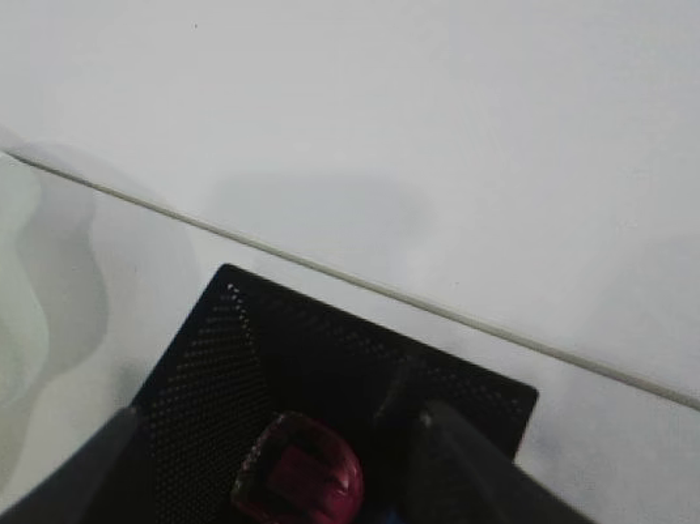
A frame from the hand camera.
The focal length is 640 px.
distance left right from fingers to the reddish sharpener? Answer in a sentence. Seen from the wrist camera, the reddish sharpener is offset from the fingertips by 0.3 inches to the right.
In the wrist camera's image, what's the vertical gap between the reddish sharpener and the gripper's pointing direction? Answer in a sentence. On the wrist cam picture, the reddish sharpener is away from where the fingers aim, vertically, by 2.6 inches down.
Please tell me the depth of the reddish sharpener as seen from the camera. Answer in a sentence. The depth of the reddish sharpener is 8.1 inches.
